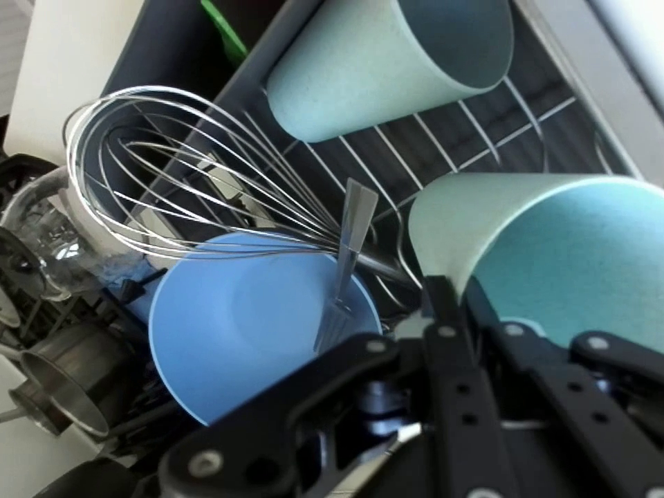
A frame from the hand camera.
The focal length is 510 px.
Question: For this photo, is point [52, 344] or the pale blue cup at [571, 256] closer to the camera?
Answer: Looks like the pale blue cup at [571, 256].

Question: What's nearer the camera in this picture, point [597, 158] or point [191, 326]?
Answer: It looks like point [597, 158] is nearer.

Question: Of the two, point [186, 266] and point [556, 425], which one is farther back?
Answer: point [186, 266]

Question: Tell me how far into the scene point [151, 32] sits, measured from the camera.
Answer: Estimated at 277 mm.

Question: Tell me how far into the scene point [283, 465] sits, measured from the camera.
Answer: Roughly 87 mm from the viewpoint.

